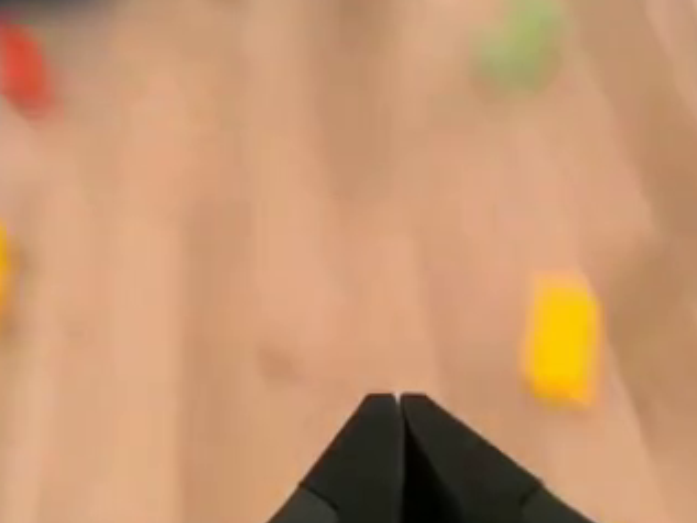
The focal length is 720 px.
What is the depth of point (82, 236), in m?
0.45
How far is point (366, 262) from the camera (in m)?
0.42
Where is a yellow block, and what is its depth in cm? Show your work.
Pixel: (566, 317)
Opposite edges: (529, 338), (599, 344)
Size in pixels = √((599 - 529)² + (344 - 338)²) = 70 px
Actual size ≈ 3.8 cm
Distance from the camera = focal length × actual size / size in pixels = 720 × 3.8 / 70 = 39.1 cm
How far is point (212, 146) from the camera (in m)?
0.48
